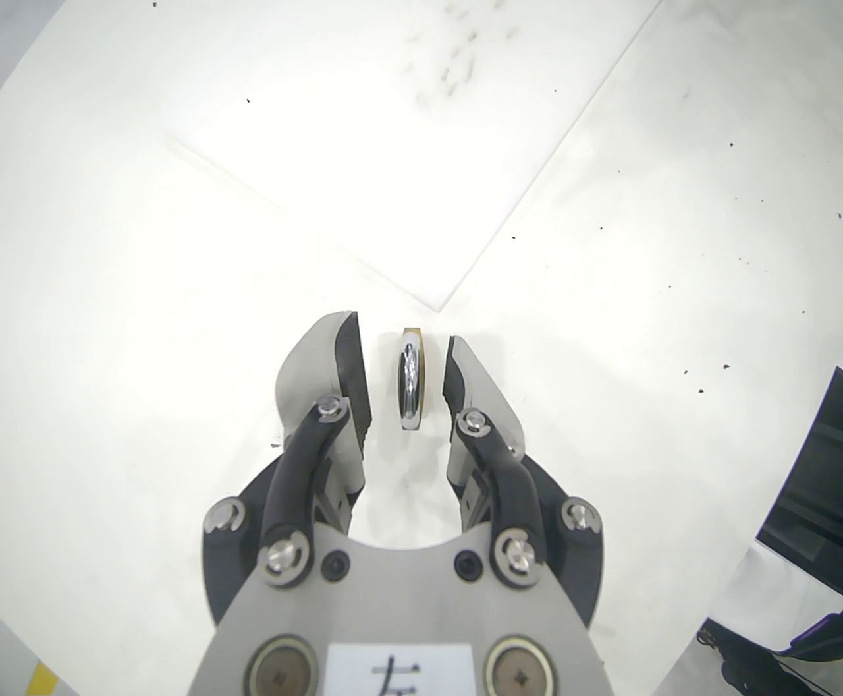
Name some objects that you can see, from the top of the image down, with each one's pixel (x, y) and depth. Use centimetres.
white sheet: [402, 135], 17.0 cm
round silver metal object: [471, 422], 9.0 cm
round silver metal object: [228, 513], 7.1 cm
round silver metal object: [577, 515], 7.2 cm
round silver metal object: [514, 557], 5.8 cm
round silver metal object: [284, 561], 5.8 cm
round silver metal object: [286, 665], 4.6 cm
round silver metal object: [515, 666], 4.6 cm

